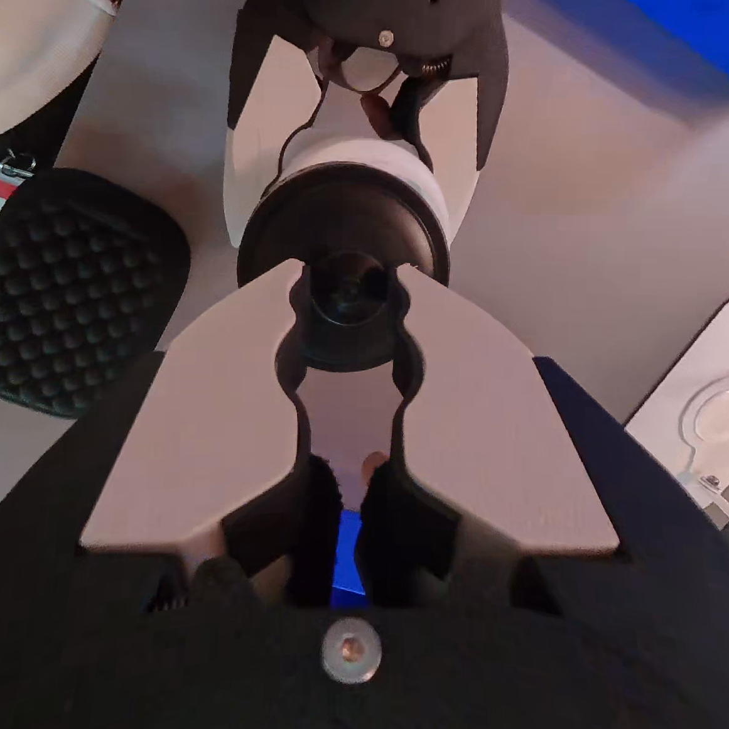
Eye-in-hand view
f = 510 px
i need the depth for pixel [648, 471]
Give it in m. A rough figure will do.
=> about 0.08 m
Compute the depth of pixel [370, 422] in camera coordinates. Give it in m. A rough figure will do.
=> about 0.47 m
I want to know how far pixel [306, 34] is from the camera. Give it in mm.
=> about 181 mm
